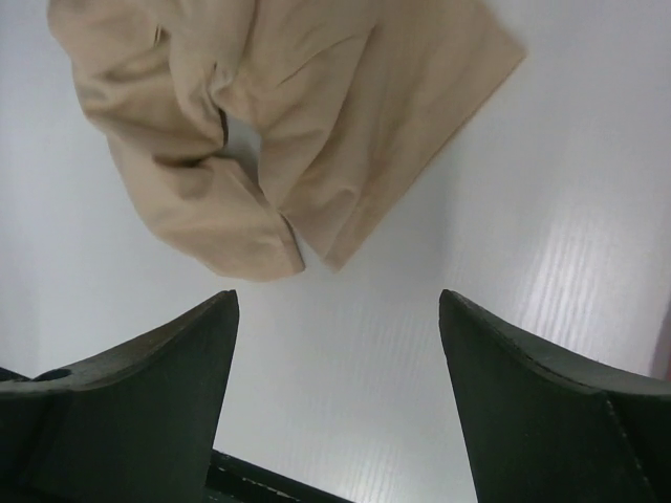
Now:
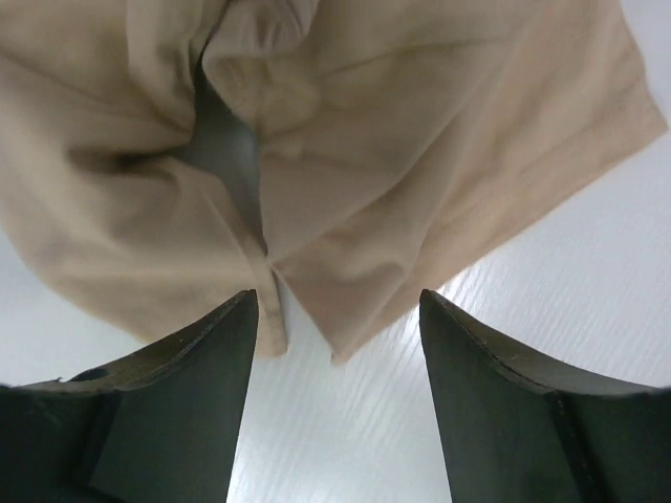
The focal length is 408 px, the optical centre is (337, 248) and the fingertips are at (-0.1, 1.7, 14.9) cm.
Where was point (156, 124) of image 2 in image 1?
[202, 141]
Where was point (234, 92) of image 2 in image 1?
[237, 111]
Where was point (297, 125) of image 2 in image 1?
[276, 120]
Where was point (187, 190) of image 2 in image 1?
[219, 172]
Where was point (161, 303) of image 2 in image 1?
[218, 242]
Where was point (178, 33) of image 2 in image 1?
[197, 85]
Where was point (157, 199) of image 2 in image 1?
[206, 181]
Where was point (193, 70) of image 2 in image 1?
[213, 105]
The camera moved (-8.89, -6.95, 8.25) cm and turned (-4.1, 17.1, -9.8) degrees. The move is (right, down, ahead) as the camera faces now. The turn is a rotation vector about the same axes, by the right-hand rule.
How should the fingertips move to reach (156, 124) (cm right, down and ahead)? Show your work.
Same point in image 1: (202, 141)
Lens distortion: small
Corrected for the turn = (202, 141) rotated by (4.1, -17.1, 9.8) degrees = (70, 52)
Parallax in x = 70 - 156 = -86 px
Pixels from centre = 70 - 337 = -267 px
Depth = (focal length * move right - pixels from centre * move ahead) / parallax = (408 * (-8.89) - (-267) * 8.25) / (-86) = (-3627.12 - (-2202.75)) / (-86) = -1424.37 / (-86) = 16.6 cm
Right of the camera = (x - centre x) * depth / focal length = (156 - 337) * 16.6 / 408 = -7.4 cm
Down from the camera = (y - centre y) * depth / focal length = (124 - 248) * 16.6 / 408 = -5.0 cm
From the fingertips = (right, down, depth) - fingertips = (-7.4, -5.0, 16.6) - (-0.1, 1.7, 14.9) = (-7.3, -6.7, 1.7) cm
Between the fingers? no
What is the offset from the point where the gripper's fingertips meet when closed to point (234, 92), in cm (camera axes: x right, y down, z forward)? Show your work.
Same point in image 1: (237, 111)
Lens distortion: small
Corrected for the turn = (237, 111) rotated by (4.1, -17.1, 9.8) degrees = (121, 29)
Parallax in x = 121 - 234 = -113 px
Pixels from centre = 121 - 337 = -216 px
Depth = (focal length * move right - pixels from centre * move ahead) / parallax = (408 * (-8.89) - (-216) * 8.25) / (-113) = (-3627.12 - (-1782)) / (-113) = -1845.12 / (-113) = 16.3 cm
Right of the camera = (x - centre x) * depth / focal length = (234 - 337) * 16.3 / 408 = -4.1 cm
Down from the camera = (y - centre y) * depth / focal length = (92 - 248) * 16.3 / 408 = -6.2 cm
From the fingertips = (right, down, depth) - fingertips = (-4.1, -6.2, 16.3) - (-0.1, 1.7, 14.9) = (-4.0, -7.9, 1.4) cm
Between the fingers? no
